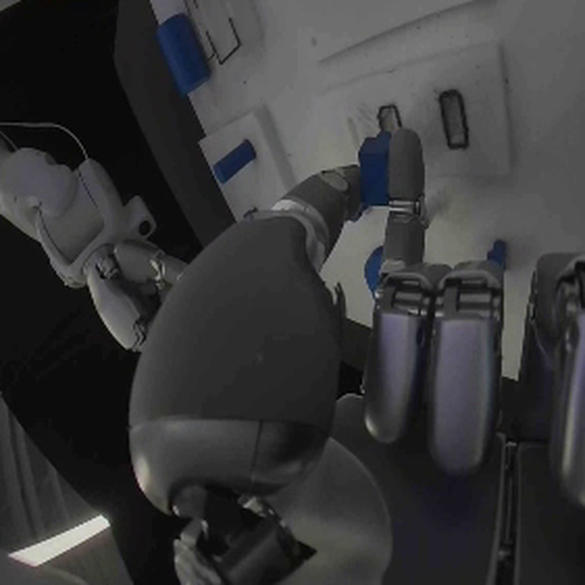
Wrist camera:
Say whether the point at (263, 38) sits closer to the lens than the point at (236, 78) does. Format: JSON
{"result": true}
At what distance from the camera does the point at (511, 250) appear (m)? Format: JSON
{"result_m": 0.132}
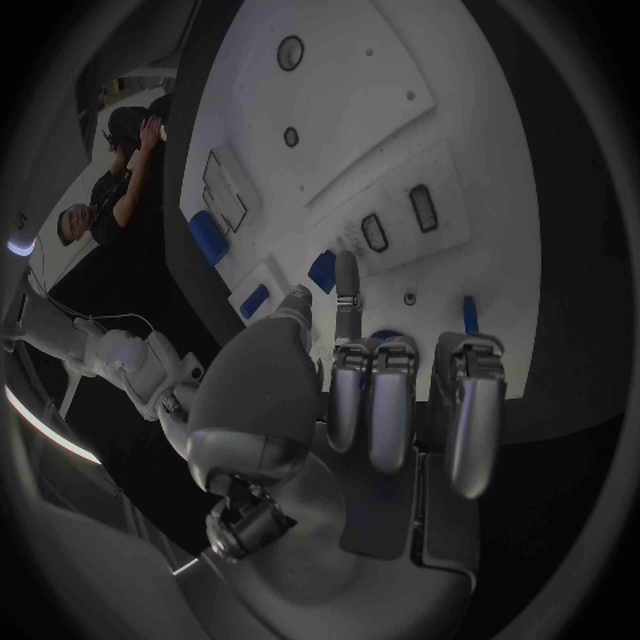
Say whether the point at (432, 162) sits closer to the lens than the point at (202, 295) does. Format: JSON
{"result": true}
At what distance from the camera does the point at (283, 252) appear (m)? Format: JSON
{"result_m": 0.190}
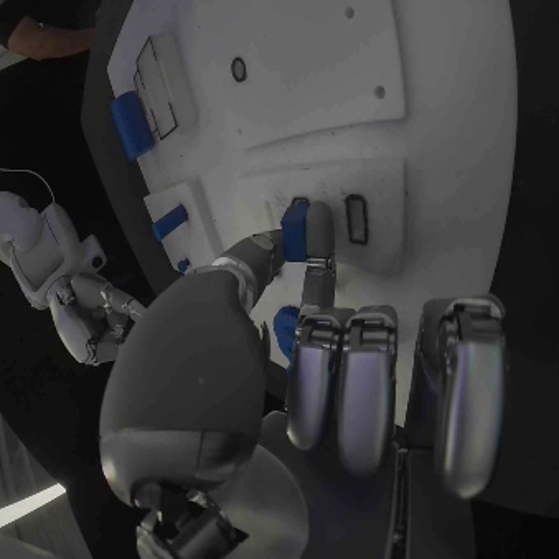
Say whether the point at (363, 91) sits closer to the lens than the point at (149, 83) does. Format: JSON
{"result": true}
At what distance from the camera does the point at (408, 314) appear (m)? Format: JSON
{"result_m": 0.136}
